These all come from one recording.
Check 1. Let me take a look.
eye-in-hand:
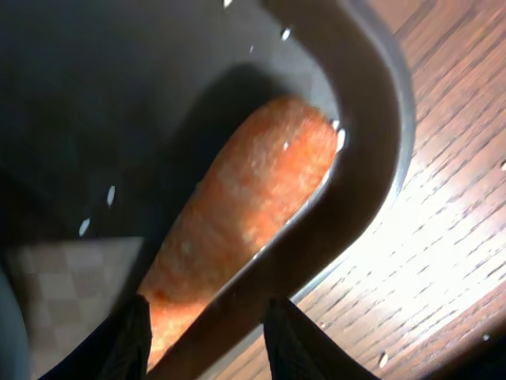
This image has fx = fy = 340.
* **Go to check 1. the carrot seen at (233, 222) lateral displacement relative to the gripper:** right 0.9 cm
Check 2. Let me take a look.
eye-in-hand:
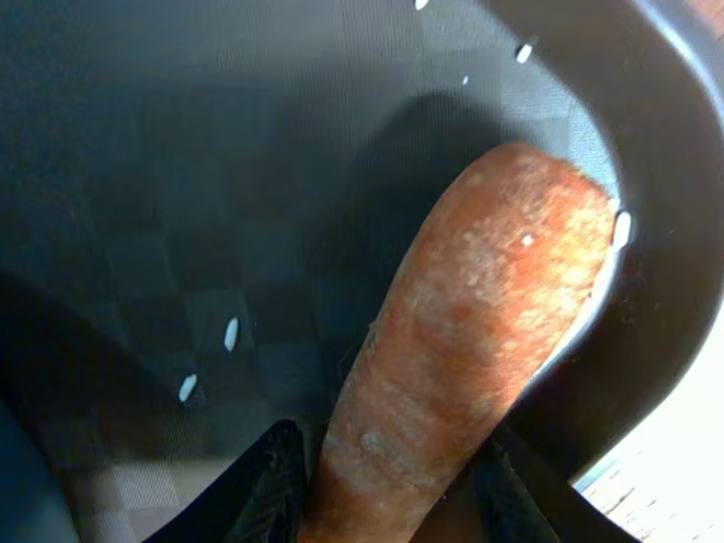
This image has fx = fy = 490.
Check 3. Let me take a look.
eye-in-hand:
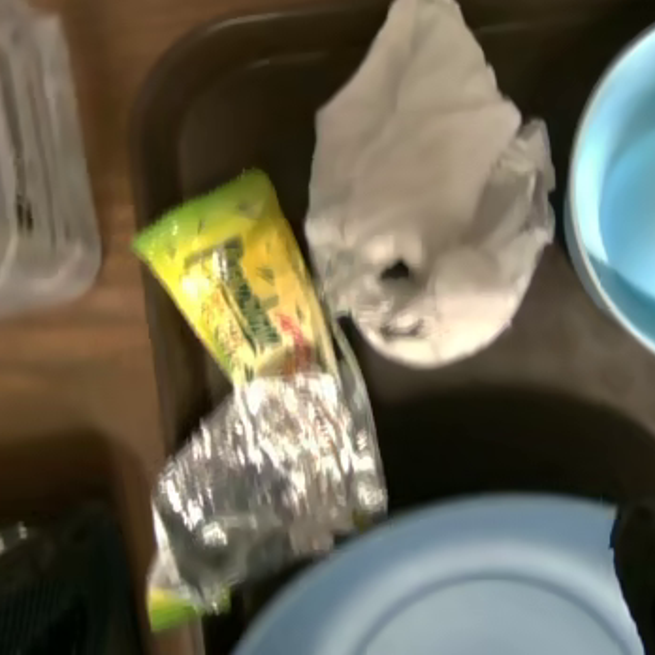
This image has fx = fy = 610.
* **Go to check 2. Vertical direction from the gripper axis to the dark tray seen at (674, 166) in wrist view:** up
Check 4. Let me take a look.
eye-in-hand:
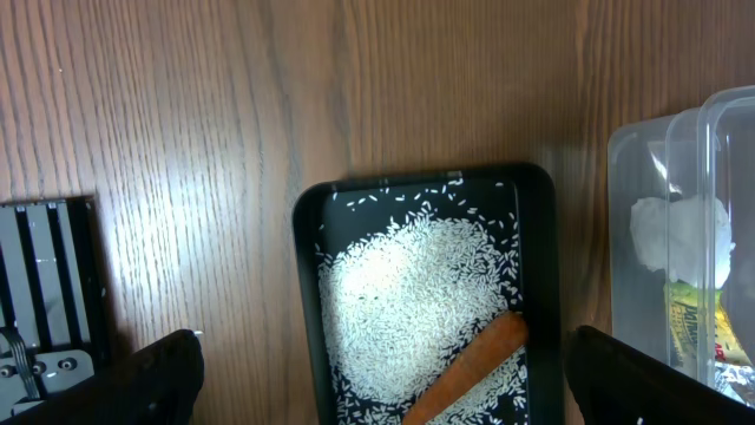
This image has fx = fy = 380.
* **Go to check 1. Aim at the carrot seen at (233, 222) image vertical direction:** up
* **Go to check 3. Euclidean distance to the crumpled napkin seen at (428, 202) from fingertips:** 12.9 cm
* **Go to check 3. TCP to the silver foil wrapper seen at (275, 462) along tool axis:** 10.1 cm
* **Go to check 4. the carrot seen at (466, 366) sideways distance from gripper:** right 6.9 cm
